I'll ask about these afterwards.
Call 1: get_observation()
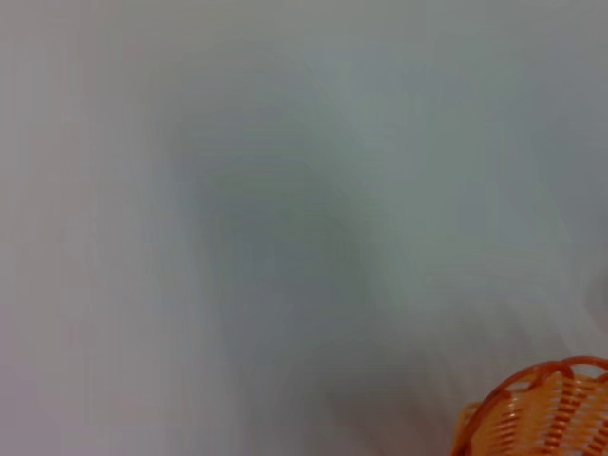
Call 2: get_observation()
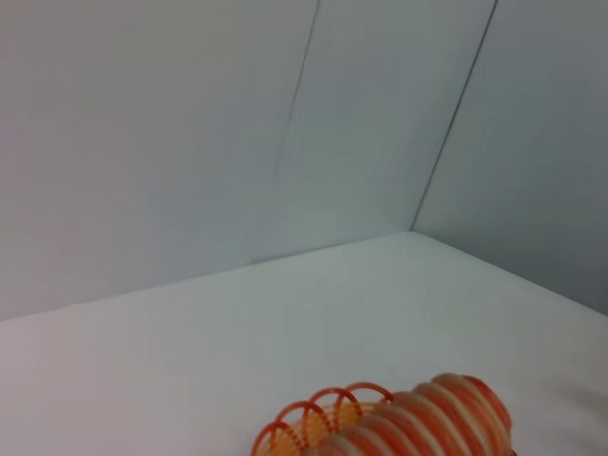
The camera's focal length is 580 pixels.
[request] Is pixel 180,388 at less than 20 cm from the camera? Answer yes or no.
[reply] No.
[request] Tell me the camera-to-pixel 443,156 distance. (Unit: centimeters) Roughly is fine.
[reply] 88
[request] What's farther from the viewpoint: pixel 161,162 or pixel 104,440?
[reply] pixel 161,162
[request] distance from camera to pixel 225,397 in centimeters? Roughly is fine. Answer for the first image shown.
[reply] 22
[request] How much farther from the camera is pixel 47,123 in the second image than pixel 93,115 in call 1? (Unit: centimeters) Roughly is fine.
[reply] 12
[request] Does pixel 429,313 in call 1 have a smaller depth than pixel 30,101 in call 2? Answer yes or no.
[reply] Yes.
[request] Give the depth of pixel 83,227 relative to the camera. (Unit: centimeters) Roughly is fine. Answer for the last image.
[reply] 43
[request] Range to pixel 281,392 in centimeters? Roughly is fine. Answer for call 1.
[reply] 23
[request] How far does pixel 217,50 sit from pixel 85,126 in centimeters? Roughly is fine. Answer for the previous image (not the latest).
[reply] 9
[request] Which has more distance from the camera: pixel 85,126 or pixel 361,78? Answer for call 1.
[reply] pixel 361,78
